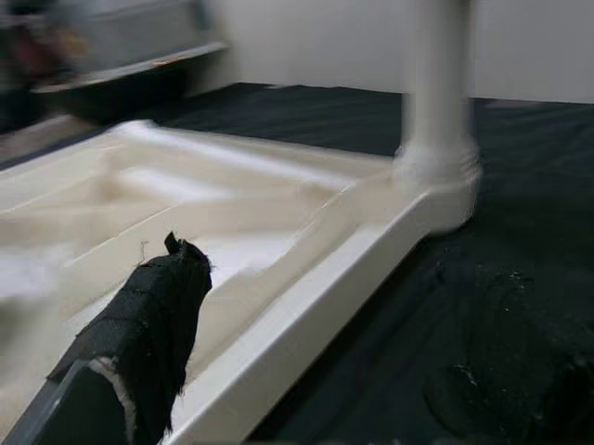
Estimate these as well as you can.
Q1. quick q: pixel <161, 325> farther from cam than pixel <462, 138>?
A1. nope

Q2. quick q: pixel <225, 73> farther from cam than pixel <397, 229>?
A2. yep

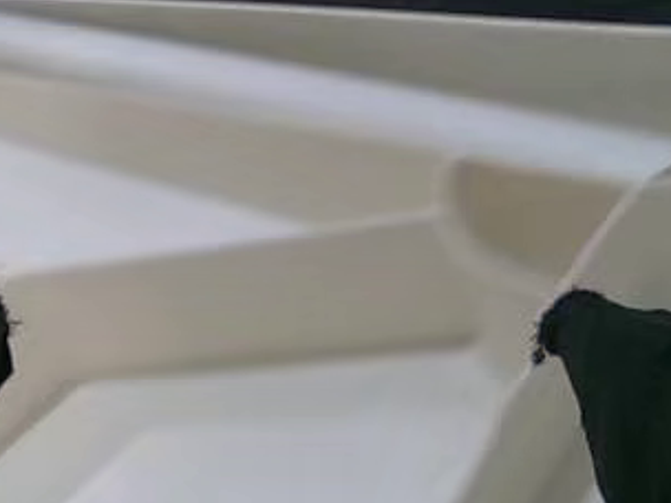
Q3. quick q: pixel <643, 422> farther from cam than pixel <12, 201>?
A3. nope

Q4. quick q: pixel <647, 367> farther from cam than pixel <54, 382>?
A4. nope

